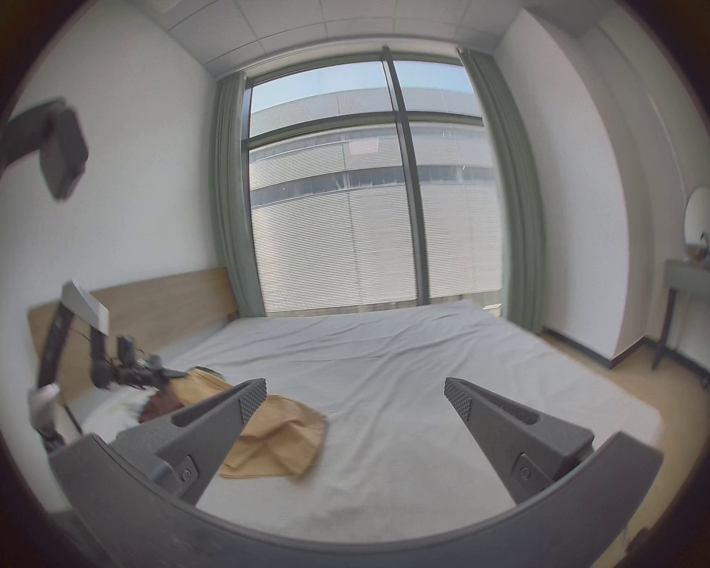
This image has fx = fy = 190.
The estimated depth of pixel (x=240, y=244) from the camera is 1.41 m.
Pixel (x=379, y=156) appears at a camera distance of 1.44 m.
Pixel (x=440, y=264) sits 1.43 m from the camera.
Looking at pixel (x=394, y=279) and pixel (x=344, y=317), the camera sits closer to pixel (x=344, y=317).
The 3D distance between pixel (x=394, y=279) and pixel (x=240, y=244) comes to 1.31 m.
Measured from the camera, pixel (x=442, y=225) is 1.39 m away.
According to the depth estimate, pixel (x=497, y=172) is 1.17 m from the camera.
